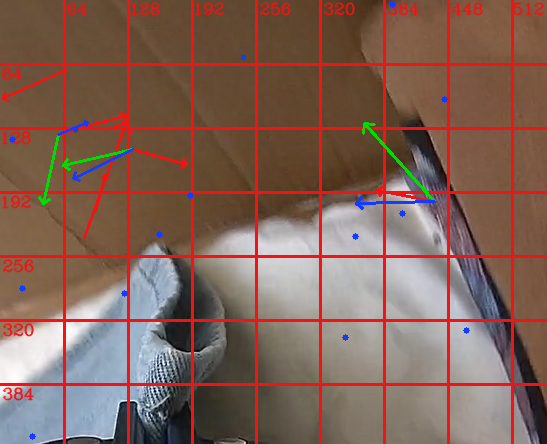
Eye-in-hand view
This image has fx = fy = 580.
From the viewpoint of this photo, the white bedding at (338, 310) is 28 cm away.
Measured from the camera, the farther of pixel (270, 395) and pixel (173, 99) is pixel (173, 99).
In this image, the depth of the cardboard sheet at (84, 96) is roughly 29 cm.
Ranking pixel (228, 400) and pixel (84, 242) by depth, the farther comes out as pixel (84, 242).
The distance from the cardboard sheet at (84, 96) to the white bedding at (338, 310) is 16 cm.
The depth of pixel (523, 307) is 14 cm.
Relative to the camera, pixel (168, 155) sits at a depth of 33 cm.
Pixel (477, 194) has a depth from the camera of 16 cm.
